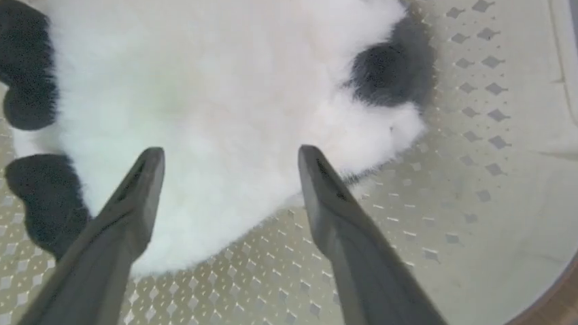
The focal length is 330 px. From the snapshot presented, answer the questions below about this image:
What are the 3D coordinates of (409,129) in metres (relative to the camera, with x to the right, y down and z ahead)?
(0.064, -0.018, 0.191)

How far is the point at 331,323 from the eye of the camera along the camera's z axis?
6.34 inches

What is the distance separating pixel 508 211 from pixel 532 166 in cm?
2.3

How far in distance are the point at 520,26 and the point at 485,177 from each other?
0.073 metres

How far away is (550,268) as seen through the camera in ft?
0.475

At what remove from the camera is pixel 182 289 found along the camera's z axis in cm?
18.7

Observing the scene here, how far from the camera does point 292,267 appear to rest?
197mm

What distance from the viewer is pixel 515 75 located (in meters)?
0.162

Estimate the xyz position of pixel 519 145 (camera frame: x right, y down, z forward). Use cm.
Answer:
(10.5, -0.8, 16.7)

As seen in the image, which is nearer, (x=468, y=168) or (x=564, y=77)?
(x=564, y=77)

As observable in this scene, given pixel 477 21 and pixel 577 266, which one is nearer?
pixel 577 266

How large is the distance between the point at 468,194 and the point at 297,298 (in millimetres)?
103

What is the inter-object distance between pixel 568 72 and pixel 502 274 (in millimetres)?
86

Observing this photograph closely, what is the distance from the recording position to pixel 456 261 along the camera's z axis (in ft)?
0.557

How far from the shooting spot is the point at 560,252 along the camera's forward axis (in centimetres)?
14.5

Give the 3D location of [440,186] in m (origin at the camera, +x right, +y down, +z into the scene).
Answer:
(0.083, 0.013, 0.200)

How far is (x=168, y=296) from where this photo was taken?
182 mm

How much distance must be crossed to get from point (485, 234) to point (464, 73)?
0.082 m

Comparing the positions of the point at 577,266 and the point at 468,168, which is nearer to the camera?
the point at 577,266

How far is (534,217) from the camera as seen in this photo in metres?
0.157

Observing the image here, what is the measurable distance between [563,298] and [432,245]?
0.055 metres
